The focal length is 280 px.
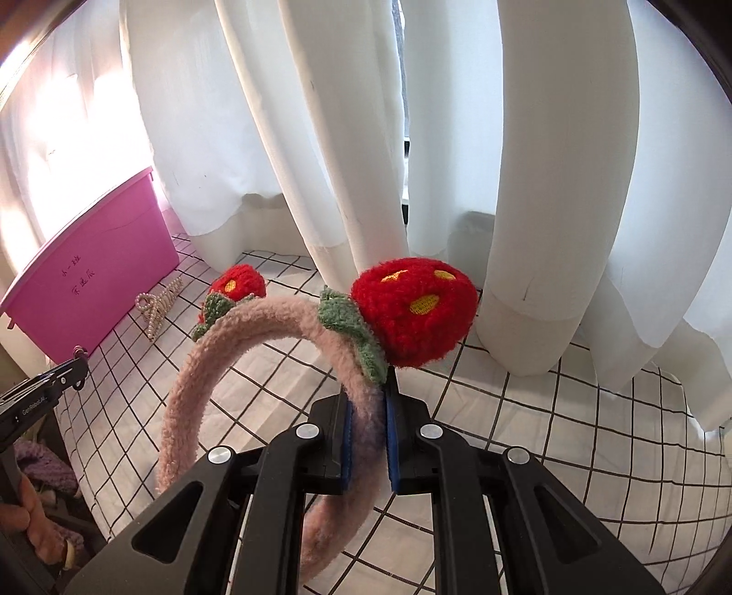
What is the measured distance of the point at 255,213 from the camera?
35.7 centimetres

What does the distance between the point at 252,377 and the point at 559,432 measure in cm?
25.9

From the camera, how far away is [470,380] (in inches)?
8.17

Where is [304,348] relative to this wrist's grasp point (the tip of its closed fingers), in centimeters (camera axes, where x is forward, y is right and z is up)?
(12.2, -5.8, 0.3)

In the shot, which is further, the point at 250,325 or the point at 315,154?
the point at 315,154

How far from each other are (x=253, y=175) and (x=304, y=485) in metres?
0.363

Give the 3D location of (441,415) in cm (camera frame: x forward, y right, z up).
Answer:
(19.1, 5.4, -7.6)

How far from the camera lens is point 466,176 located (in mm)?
200

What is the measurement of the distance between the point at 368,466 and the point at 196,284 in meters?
0.380

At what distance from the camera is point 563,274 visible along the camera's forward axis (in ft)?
0.436

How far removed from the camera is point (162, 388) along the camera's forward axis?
233mm

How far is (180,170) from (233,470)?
13.93 inches

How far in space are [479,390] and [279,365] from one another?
171mm

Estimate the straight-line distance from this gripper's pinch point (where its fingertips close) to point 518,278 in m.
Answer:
0.114

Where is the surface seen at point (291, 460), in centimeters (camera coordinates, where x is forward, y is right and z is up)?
(6.4, -2.0, -3.8)

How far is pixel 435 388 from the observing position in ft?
0.682

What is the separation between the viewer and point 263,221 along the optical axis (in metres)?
0.358

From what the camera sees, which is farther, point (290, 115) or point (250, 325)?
point (290, 115)

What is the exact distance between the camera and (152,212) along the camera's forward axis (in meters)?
0.320

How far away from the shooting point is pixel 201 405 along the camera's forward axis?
114 millimetres

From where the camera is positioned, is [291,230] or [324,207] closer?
[324,207]

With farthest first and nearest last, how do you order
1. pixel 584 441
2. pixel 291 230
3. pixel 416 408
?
pixel 291 230
pixel 584 441
pixel 416 408

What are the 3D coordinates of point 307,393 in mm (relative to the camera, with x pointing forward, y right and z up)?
(217, -49, -66)

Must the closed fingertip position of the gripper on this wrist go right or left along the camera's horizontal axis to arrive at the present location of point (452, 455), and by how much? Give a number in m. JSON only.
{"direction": "right", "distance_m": 0.021}

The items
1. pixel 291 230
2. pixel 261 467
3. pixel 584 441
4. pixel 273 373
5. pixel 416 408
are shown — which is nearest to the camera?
pixel 261 467

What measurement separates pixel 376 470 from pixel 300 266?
0.970 feet

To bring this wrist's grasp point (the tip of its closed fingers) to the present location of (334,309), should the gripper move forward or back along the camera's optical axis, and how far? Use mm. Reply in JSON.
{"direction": "back", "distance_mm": 19}
